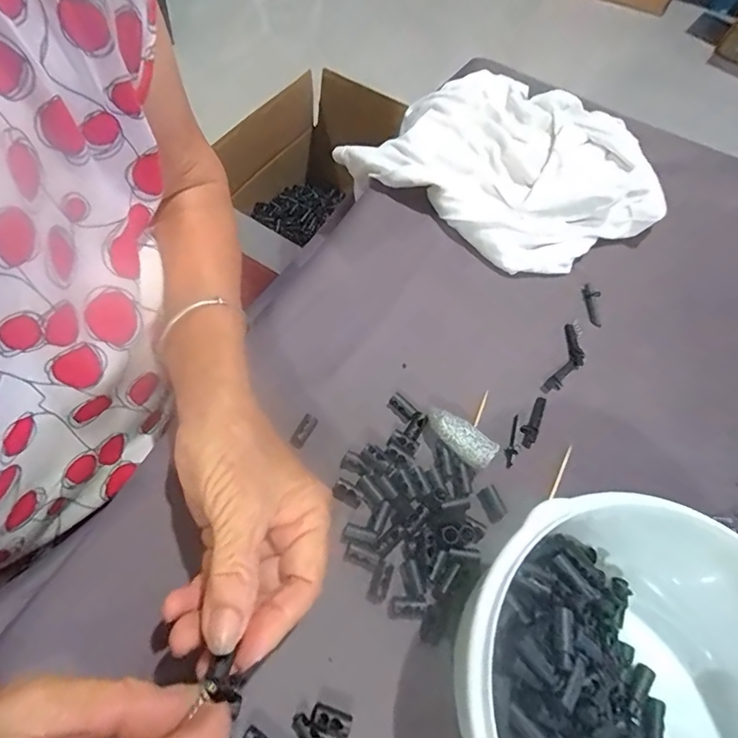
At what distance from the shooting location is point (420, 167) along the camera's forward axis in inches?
16.47

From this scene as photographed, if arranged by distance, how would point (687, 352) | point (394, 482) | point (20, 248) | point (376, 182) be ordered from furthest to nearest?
1. point (376, 182)
2. point (687, 352)
3. point (394, 482)
4. point (20, 248)

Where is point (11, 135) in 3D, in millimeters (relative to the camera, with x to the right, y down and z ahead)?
(-139, -91, 173)

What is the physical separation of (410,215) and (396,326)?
11.1 centimetres

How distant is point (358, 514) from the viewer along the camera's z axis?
0.969ft

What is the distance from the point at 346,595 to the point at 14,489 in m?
0.188

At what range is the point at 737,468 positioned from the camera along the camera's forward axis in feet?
1.114

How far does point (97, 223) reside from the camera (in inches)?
8.80

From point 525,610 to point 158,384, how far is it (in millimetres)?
242

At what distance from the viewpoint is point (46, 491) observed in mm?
279

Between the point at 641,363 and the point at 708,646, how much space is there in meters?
0.180

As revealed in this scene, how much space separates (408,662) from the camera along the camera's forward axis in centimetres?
26.9

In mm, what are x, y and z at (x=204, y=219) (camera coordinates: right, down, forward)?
(-110, -99, 309)

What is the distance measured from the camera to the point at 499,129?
41.7cm

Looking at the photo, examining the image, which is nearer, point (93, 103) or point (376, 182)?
point (93, 103)

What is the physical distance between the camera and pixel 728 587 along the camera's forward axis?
0.253m

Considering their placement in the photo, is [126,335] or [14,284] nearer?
[14,284]

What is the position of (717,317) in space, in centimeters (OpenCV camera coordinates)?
(26.9, -4.2, 39.6)

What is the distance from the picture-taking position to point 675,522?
0.811 feet

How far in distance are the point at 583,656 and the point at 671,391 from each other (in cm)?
21.0

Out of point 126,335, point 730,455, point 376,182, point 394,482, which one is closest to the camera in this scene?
point 126,335

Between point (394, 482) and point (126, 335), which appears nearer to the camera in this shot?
point (126, 335)

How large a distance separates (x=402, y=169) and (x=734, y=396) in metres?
0.301
